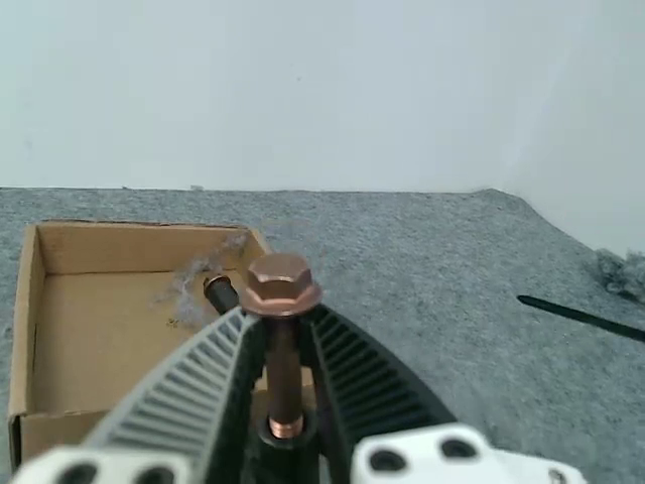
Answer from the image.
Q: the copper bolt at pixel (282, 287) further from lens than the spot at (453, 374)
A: no
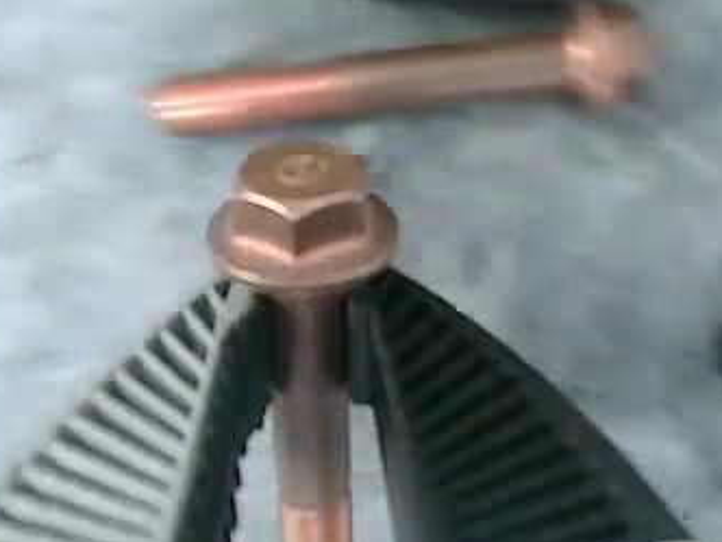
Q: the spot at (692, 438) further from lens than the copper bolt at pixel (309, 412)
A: yes
